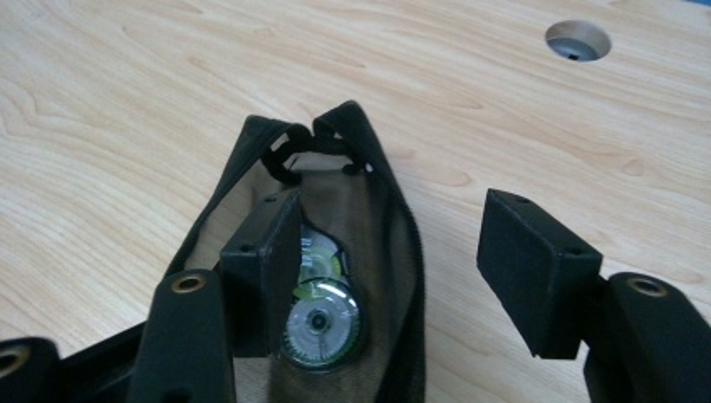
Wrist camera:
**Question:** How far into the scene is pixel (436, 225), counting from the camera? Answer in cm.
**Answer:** Depth: 22.5 cm.

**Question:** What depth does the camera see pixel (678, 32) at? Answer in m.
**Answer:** Pixel (678, 32) sits about 0.289 m away.

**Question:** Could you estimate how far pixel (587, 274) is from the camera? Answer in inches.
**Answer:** 2.8 in, roughly.

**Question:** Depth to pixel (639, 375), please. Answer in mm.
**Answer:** Its depth is about 53 mm.

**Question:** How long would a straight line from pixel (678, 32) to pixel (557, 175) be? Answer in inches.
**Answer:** Roughly 7.1 in.

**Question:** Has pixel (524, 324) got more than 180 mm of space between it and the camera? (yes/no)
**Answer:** no

